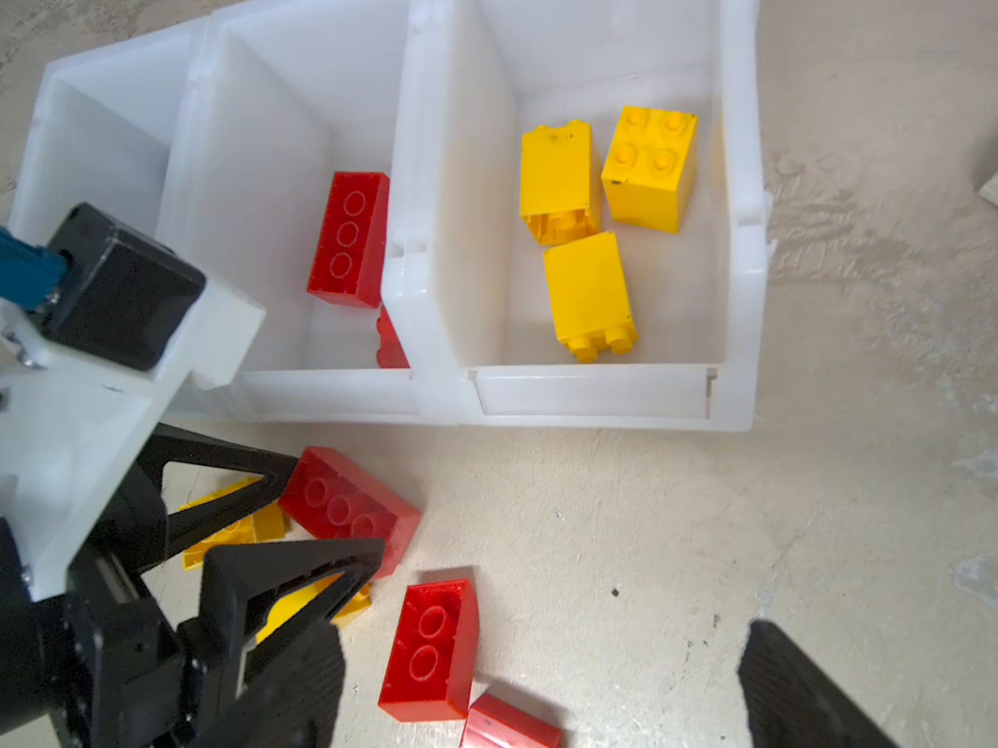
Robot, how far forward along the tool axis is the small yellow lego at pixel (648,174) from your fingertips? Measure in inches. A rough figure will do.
6 in.

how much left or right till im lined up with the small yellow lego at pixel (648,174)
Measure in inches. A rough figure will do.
Right: 2 in.

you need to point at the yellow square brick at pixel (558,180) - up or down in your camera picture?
Up.

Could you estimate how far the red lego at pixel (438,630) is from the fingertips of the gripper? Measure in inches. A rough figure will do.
6 in.

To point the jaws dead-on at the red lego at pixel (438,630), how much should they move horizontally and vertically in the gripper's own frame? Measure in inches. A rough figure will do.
Left: 2 in; down: 4 in.

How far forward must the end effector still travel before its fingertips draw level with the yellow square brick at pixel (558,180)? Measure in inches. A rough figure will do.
7 in.

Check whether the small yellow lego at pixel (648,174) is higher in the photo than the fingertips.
Yes.

